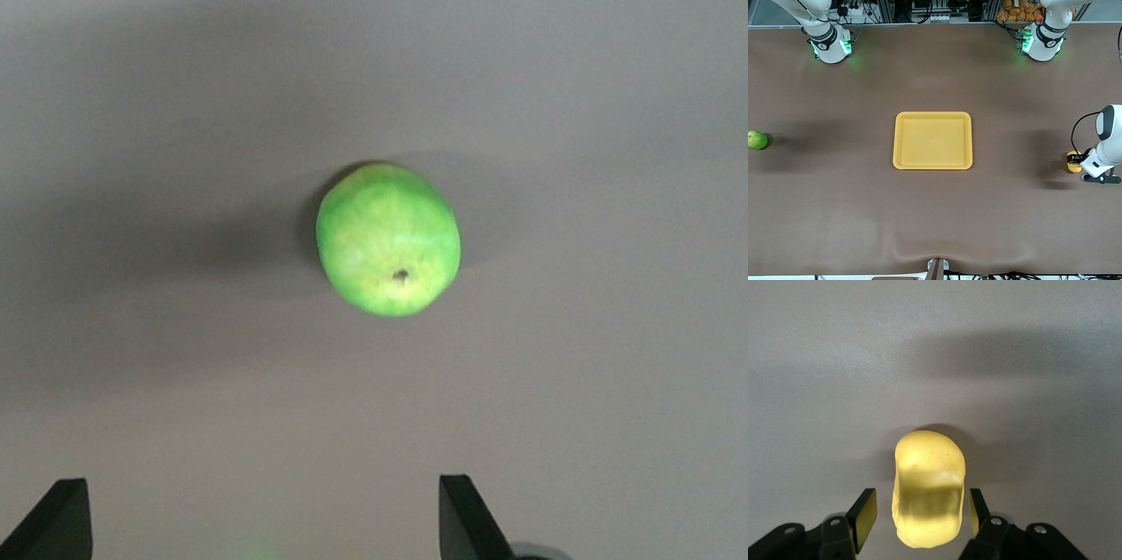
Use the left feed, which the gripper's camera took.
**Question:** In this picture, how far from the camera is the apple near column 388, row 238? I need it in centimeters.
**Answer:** 30.1 cm

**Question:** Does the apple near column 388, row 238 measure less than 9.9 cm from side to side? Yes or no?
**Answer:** yes

